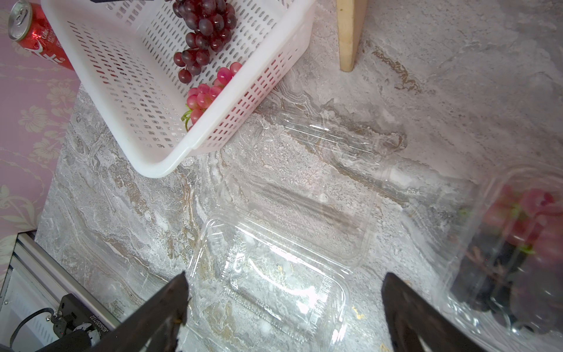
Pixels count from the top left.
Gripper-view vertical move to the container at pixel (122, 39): Up
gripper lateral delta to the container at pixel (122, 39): Left by 27.5 centimeters
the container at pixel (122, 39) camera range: 33.6 centimeters
